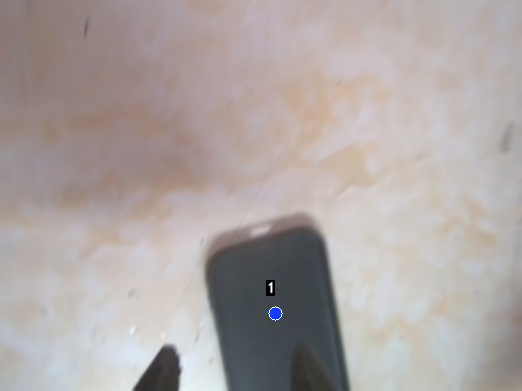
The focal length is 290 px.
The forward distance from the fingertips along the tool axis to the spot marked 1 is 2.4 inches.
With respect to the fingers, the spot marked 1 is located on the right.
